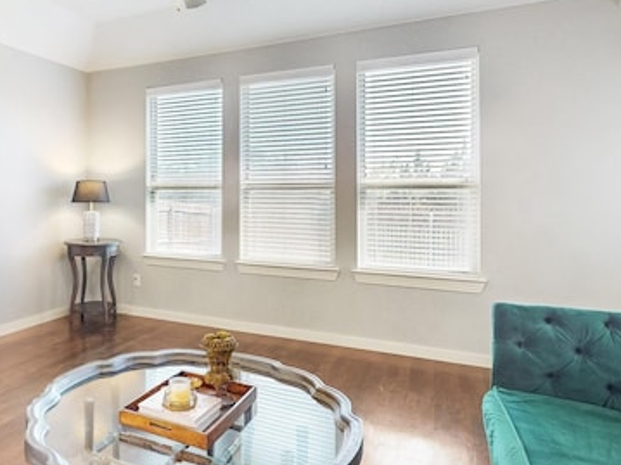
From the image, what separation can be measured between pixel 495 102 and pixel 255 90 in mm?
2048

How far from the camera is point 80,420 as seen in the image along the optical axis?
1833mm

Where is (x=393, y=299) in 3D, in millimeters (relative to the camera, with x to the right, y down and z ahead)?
(661, 534, 3913)

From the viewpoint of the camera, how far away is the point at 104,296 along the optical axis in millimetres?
4477

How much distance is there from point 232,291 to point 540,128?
293 centimetres

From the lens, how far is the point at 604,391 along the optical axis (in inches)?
82.9

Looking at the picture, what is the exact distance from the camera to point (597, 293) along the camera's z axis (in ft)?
11.4

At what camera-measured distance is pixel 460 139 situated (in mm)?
3647

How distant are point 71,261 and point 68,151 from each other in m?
1.18

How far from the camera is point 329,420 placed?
192 cm

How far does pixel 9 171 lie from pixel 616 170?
496cm

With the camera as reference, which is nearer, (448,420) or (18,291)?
(448,420)

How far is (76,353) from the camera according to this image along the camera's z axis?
11.9 feet

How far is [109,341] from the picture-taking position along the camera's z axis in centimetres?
392

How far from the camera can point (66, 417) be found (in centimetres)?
183

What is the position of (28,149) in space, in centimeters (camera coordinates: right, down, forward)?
(-275, -81, 415)

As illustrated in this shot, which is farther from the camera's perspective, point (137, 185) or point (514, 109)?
point (137, 185)

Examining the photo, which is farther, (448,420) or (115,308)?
(115,308)

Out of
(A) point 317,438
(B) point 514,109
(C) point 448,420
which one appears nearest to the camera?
(A) point 317,438

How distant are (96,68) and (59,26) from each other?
646 millimetres

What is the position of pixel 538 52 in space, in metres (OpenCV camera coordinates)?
(1.66, -1.34, 3.43)

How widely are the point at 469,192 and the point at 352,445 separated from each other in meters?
2.56

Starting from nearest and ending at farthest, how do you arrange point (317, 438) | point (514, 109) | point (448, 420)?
point (317, 438) → point (448, 420) → point (514, 109)
